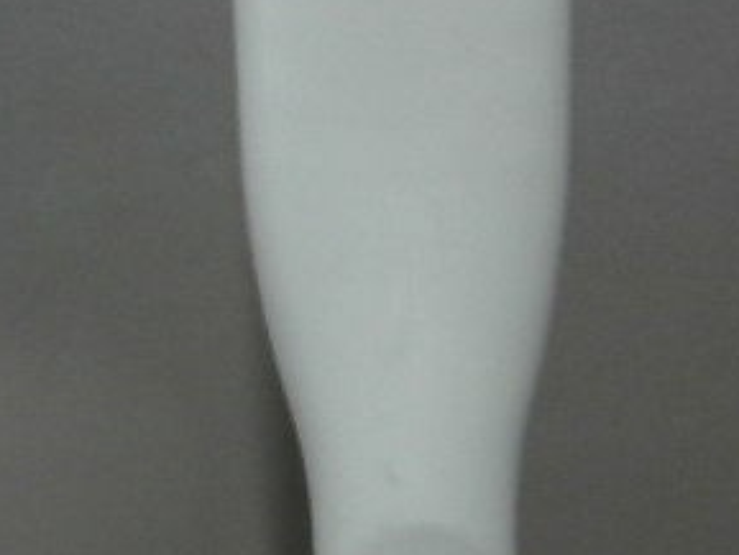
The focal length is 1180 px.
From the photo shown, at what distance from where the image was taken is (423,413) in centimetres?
11.7

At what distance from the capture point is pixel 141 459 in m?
0.27

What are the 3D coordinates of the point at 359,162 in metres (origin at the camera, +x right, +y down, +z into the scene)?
(-0.001, -0.011, 0.113)

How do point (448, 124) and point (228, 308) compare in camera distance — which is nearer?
point (448, 124)

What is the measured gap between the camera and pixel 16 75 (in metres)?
0.26

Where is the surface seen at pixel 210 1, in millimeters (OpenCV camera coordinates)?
(-35, -60, 253)

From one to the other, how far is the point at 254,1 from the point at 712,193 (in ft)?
0.54

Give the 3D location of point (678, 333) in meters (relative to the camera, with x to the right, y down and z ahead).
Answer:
(0.065, 0.012, 0.257)

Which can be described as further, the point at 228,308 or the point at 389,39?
the point at 228,308

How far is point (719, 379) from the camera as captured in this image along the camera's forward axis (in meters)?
0.26

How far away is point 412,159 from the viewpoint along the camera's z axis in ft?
0.37

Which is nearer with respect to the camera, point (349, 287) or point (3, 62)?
point (349, 287)

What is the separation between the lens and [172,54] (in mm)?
256

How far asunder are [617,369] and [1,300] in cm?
13.7

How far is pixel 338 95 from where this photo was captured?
0.11 meters

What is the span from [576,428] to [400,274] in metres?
0.15

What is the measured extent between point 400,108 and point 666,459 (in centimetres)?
16.9

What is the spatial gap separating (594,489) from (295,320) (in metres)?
0.16

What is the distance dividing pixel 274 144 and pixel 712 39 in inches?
6.36

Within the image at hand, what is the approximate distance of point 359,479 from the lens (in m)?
0.12

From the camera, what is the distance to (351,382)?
117 mm
